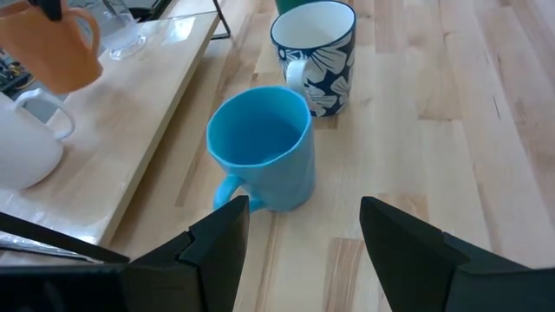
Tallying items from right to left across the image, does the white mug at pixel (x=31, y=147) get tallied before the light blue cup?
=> No.
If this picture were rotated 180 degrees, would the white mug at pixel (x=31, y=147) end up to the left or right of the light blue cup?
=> Right.
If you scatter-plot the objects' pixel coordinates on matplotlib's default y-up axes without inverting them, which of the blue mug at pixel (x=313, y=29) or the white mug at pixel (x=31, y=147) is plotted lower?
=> The blue mug.
